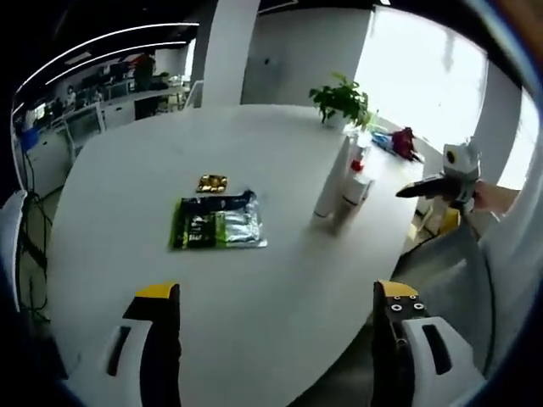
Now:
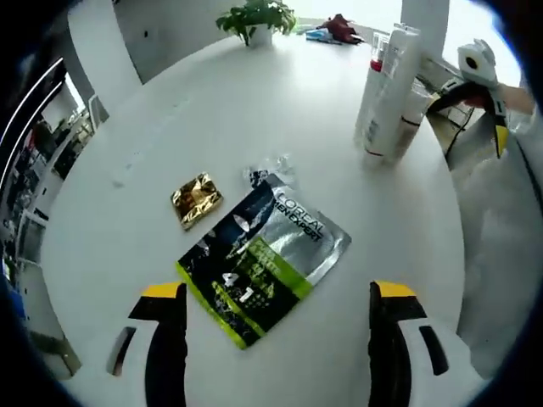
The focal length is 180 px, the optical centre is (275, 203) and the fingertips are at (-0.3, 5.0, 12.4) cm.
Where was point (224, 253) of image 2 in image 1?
[203, 208]
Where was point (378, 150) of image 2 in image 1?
[320, 212]
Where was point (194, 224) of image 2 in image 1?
[203, 192]
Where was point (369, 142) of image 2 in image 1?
[317, 205]
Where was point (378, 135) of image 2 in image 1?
[321, 201]
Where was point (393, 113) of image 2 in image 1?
[332, 186]
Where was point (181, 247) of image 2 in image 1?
[188, 195]
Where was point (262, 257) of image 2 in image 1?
[217, 220]
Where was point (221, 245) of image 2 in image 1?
[205, 204]
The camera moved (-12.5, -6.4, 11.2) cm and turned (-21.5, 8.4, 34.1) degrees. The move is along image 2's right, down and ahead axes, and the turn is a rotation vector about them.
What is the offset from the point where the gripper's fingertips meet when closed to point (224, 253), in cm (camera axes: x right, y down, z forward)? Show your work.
Match in image 1: (203, 208)
Lens distortion: small
With the camera's turn undone = (203, 208) rotated by (21.5, -8.4, -34.1) degrees = (167, 193)
Parallax in y = 193 - 253 = -60 px
Pixels from centre = 193 - 203 = -10 px
Depth = (focal length * move down - pixels from centre * move ahead) / parallax = (180 * (-6.4) - (-10) * 11.2) / (-60) = (-1152 - (-112)) / (-60) = -1040 / (-60) = 17.3 cm
Right of the camera: about -5.2 cm
Down from the camera: about 5.0 cm
Offset = (right, down, depth) - fingertips = (-5.2, 5.0, 17.3) - (-0.3, 5.0, 12.4) = (-4.9, 0.0, 4.9) cm
Between the fingers? no
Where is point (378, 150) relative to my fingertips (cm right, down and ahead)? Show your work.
Match in image 1: (320, 212)
Lens distortion: too large to triangulate
Estimated depth: about 17.8 cm
Right of the camera: about 12.0 cm
Down from the camera: about -6.2 cm
Offset = (right, down, depth) - fingertips = (12.0, -6.2, 17.8) - (-0.3, 5.0, 12.4) = (12.3, -11.2, 5.4) cm
Between the fingers? no
